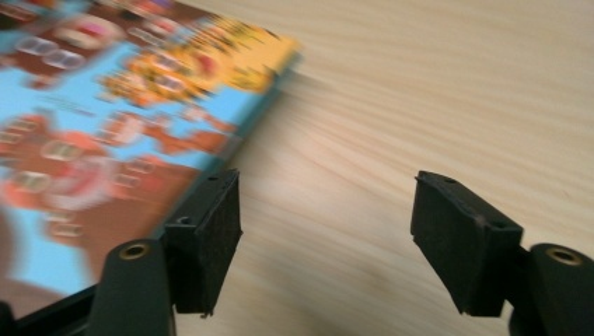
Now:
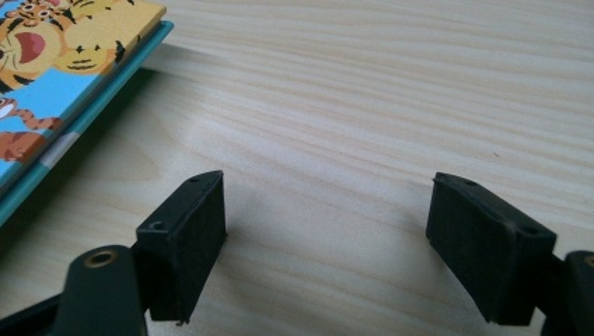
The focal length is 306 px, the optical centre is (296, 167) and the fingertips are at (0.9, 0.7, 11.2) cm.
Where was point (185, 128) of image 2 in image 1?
[303, 140]
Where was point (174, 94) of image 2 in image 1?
[293, 112]
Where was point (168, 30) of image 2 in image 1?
[301, 62]
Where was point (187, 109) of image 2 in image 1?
[304, 125]
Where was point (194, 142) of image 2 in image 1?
[311, 152]
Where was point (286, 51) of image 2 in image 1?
[383, 84]
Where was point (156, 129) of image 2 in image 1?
[280, 140]
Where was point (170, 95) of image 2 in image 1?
[290, 113]
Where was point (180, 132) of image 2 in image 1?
[299, 143]
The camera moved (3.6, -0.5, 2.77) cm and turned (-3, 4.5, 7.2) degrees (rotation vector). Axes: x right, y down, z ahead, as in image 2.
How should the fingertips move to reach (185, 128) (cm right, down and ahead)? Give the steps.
Match in image 1: (303, 140)
Lens distortion: small
With the camera's turn undone = (303, 140) rotated by (3, -4.5, -7.2) degrees = (274, 125)
Disparity in x = 274 - 185 = 89 px
Pixels from centre = 274 - 296 = -22 px
Depth = (focal length * move right - pixels from centre * move ahead) / disparity = (306 * 3.6 - (-22) * 2.77) / 89 = (1101.6 - (-60.94)) / 89 = 1162.54 / 89 = 13.1 cm
Right of the camera = (x - centre x) * depth / focal length = (185 - 296) * 13.1 / 306 = -4.8 cm
Down from the camera = (y - centre y) * depth / focal length = (128 - 167) * 13.1 / 306 = -1.7 cm
From the fingertips = (right, down, depth) - fingertips = (-4.8, -1.7, 13.1) - (0.9, 0.7, 11.2) = (-5.7, -2.4, 1.9) cm
Would the fingertips close on that exact spot? no
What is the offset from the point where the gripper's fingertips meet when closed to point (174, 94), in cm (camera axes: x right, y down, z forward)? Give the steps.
Match in image 1: (293, 112)
Lens distortion: small
With the camera's turn undone = (293, 112) rotated by (3, -4.5, -7.2) degrees = (261, 97)
Disparity in x = 261 - 174 = 87 px
Pixels from centre = 261 - 296 = -35 px
Depth = (focal length * move right - pixels from centre * move ahead) / disparity = (306 * 3.6 - (-35) * 2.77) / 87 = (1101.6 - (-96.95)) / 87 = 1198.55 / 87 = 13.8 cm
Right of the camera = (x - centre x) * depth / focal length = (174 - 296) * 13.8 / 306 = -5.5 cm
Down from the camera = (y - centre y) * depth / focal length = (94 - 167) * 13.8 / 306 = -3.3 cm
From the fingertips = (right, down, depth) - fingertips = (-5.5, -3.3, 13.8) - (0.9, 0.7, 11.2) = (-6.4, -4.0, 2.6) cm
Would the fingertips close on that exact spot? no
